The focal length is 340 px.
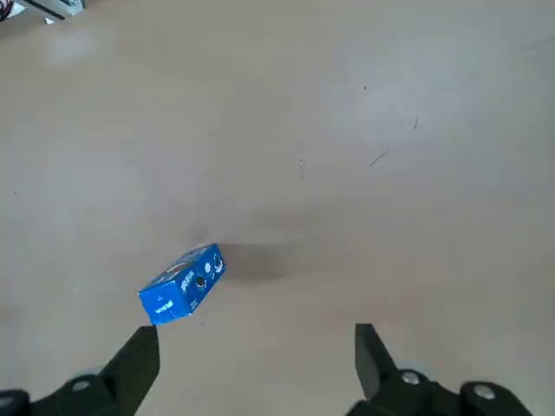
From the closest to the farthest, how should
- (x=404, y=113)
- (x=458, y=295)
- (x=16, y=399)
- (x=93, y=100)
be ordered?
1. (x=16, y=399)
2. (x=404, y=113)
3. (x=458, y=295)
4. (x=93, y=100)

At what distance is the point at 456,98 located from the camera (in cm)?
50.6

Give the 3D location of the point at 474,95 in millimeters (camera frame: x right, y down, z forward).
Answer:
(295, -172, 501)

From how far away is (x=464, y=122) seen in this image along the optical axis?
511mm

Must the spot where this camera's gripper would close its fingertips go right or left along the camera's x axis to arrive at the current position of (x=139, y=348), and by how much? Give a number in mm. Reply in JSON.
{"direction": "left", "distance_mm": 42}

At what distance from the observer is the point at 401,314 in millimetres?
577

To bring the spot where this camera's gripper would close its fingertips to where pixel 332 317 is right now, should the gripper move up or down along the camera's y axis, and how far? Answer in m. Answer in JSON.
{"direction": "down", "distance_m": 0.138}

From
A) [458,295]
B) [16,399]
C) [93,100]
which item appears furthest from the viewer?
[93,100]

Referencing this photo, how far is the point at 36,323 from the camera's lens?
694 mm

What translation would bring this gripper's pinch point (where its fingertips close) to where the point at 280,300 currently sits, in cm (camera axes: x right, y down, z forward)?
(1.2, 11.0, 45.2)

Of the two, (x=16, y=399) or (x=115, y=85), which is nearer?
(x=16, y=399)

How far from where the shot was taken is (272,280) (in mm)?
602

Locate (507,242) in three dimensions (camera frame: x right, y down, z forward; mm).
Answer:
(366, 52, 531)

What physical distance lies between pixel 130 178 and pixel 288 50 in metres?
0.36

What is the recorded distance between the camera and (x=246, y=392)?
25.47 inches

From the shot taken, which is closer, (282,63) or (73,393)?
(73,393)

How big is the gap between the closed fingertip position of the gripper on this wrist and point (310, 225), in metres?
0.43

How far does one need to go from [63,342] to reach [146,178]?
15.76 inches

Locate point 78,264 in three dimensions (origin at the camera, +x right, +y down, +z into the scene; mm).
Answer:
(-397, 109, 660)

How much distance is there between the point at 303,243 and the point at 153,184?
0.29m

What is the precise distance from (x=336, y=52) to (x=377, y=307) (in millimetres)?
428

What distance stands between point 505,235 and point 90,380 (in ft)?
1.97

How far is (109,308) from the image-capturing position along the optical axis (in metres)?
0.66

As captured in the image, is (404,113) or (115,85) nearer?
(404,113)

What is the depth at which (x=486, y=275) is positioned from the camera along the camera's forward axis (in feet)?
1.79

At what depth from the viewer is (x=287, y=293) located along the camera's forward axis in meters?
0.60

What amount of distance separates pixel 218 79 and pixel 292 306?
1.363 feet
